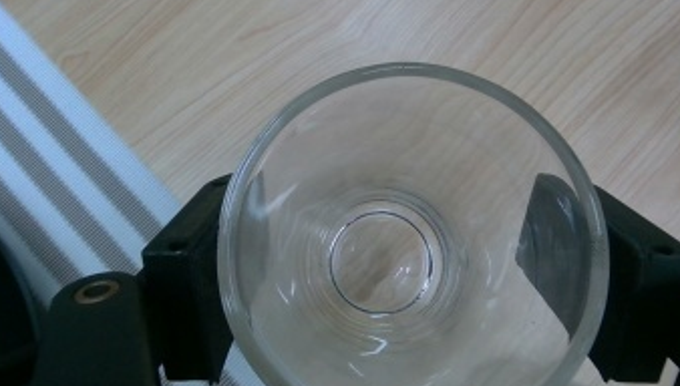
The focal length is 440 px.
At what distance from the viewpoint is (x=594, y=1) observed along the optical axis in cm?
24.7

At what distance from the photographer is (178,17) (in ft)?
0.83

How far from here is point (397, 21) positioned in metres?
0.25

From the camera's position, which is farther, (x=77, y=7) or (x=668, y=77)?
(x=77, y=7)

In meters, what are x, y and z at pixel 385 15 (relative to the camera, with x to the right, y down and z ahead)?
(0.026, -0.103, 0.250)

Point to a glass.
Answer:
(413, 248)

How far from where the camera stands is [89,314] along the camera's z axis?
2.58 inches

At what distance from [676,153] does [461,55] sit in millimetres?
128

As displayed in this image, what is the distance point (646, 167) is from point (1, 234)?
34.4 centimetres

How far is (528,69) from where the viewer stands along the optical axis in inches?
9.47

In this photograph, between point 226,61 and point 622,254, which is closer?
point 622,254

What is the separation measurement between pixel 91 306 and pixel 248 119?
0.18 meters

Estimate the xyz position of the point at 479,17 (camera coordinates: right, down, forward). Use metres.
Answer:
(0.081, -0.102, 0.248)

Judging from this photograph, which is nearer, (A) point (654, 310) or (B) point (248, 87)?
(A) point (654, 310)

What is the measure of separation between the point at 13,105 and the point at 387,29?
0.21m

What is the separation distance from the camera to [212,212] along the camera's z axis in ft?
0.28

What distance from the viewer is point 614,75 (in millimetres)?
238

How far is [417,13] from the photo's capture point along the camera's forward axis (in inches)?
9.82
